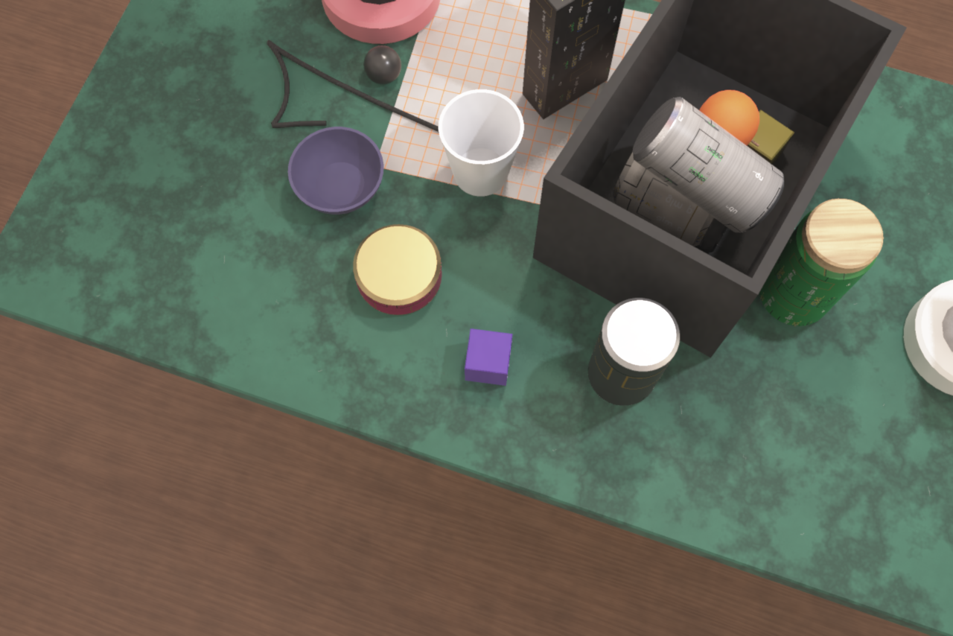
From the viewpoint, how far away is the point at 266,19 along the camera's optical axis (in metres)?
1.087

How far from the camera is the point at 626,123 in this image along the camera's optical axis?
101.5 cm

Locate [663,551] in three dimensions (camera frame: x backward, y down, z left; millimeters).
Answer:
(-1634, 386, -310)

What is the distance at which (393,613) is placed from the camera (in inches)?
63.02

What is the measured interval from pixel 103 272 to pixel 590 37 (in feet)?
1.749

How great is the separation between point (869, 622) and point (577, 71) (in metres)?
1.091

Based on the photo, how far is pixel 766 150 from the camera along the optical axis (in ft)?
3.223

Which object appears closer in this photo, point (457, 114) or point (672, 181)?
point (672, 181)

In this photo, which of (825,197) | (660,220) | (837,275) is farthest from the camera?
(825,197)

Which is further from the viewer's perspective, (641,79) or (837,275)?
(641,79)

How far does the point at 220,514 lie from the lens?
1.654 m

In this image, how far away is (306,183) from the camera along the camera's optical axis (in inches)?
39.63

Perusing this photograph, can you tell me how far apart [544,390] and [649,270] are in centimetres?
16.1

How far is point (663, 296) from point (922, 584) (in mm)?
346

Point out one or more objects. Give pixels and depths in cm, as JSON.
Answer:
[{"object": "bowl", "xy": [336, 170], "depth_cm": 102.0}, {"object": "ball", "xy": [382, 65], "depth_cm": 102.5}]

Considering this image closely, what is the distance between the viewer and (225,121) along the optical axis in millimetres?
1044

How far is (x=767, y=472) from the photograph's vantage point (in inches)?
36.17

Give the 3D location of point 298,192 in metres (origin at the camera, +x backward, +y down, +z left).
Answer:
(-0.984, -0.125, 0.177)
